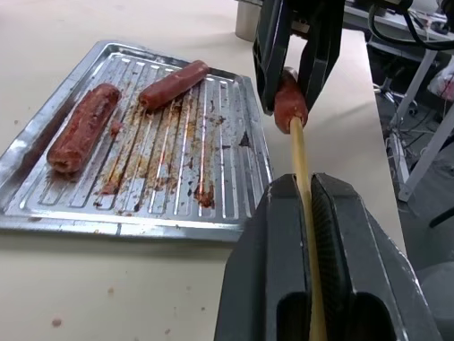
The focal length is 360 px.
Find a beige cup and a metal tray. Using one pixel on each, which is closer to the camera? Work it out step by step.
Beige cup: at (248, 28), depth ≈ 48.1 cm
Metal tray: at (201, 143), depth ≈ 24.0 cm
Comparison: 24.0 < 48.1
Answer: metal tray
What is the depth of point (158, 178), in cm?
20.1
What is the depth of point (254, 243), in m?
0.068
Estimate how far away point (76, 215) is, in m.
0.163
